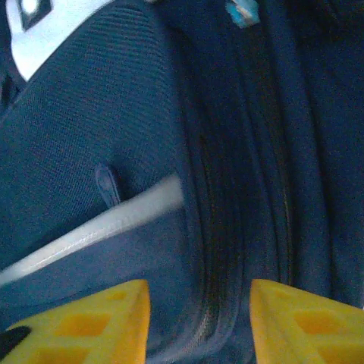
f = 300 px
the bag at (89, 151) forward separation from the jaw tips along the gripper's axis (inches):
3.0
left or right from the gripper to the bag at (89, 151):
left
